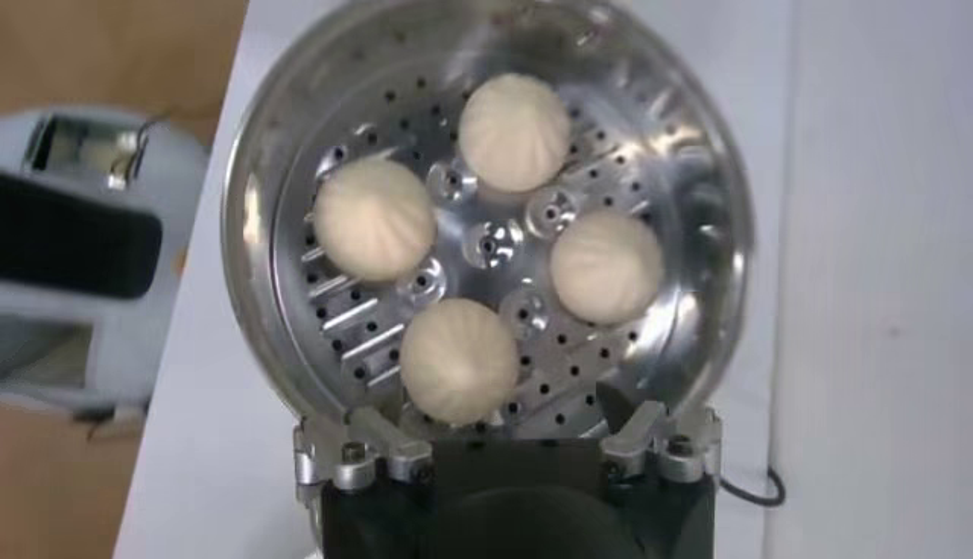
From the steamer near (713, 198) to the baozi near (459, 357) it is 18.5 cm.
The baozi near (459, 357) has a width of 6.9 cm.
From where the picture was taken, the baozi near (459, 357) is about 28.2 cm away.
